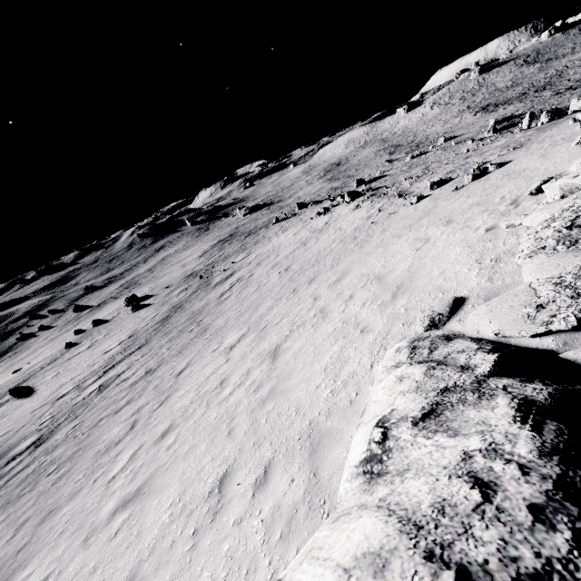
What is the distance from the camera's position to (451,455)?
247cm

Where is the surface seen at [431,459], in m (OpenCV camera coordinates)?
(1.22, 1.46, 2.50)

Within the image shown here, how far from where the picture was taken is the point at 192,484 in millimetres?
6426

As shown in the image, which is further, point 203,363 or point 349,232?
point 349,232

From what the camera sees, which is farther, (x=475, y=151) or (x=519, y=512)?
(x=475, y=151)

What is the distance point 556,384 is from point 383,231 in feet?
37.5

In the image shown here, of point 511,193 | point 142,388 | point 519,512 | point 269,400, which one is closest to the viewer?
point 519,512

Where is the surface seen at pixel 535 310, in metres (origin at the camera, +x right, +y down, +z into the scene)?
(3.56, 0.28, 4.23)

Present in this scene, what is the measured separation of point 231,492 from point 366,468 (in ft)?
12.6

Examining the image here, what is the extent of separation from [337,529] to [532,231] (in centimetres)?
631

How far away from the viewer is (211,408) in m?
8.80

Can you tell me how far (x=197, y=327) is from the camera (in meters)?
17.5

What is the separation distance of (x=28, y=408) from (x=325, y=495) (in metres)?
22.7

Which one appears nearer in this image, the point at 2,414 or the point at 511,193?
the point at 511,193

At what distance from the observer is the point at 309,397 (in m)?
6.59

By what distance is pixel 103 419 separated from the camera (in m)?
12.6

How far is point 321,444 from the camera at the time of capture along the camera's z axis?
516cm

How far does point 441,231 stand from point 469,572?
9.52 meters

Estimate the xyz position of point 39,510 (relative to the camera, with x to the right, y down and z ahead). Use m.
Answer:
(-7.93, 6.96, 9.18)

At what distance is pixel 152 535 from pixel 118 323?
28099 mm

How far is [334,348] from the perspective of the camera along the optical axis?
300 inches

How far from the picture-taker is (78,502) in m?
8.50

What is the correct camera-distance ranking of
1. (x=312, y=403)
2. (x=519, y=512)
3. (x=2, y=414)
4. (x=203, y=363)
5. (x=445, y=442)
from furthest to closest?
(x=2, y=414)
(x=203, y=363)
(x=312, y=403)
(x=445, y=442)
(x=519, y=512)
